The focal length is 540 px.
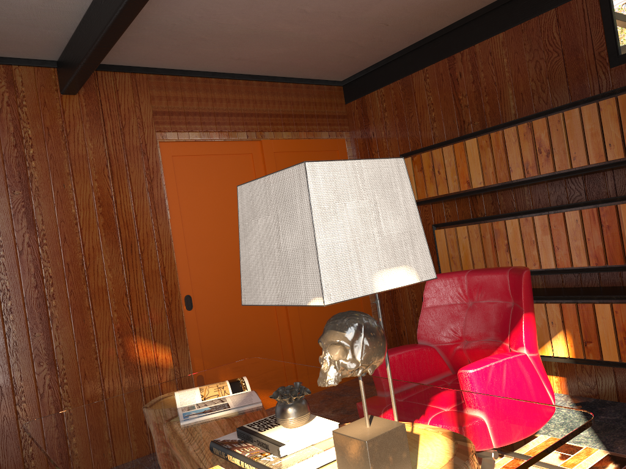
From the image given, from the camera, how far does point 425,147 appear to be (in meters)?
3.77

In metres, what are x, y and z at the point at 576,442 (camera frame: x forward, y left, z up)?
(2.75, -1.34, -1.06)

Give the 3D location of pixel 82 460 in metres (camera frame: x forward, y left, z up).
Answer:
(1.73, 0.74, -0.72)

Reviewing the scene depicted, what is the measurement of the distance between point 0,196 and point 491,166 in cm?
293

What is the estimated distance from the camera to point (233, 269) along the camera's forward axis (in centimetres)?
406

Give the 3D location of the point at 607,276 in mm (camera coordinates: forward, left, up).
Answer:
(3173, -1726, -249)

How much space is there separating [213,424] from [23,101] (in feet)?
8.06

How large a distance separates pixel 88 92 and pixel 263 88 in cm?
135

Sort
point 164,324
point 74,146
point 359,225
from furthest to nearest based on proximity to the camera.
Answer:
point 164,324 > point 74,146 > point 359,225

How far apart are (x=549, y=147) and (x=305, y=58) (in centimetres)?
191

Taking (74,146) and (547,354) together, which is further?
(74,146)

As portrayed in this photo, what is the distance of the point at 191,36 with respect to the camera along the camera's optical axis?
335cm

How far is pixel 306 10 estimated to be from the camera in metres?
3.21

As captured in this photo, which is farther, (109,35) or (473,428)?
(109,35)

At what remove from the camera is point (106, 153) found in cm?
354

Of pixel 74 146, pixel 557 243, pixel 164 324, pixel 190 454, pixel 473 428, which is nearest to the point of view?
pixel 473 428

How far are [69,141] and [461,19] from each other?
2723 millimetres

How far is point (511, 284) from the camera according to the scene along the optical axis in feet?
8.05

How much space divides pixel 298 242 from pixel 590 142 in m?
2.38

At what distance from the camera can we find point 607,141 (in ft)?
9.13

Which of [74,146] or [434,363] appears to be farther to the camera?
[74,146]

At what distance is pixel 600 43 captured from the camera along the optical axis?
3.06 metres

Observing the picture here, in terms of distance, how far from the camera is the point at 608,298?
2.90 metres
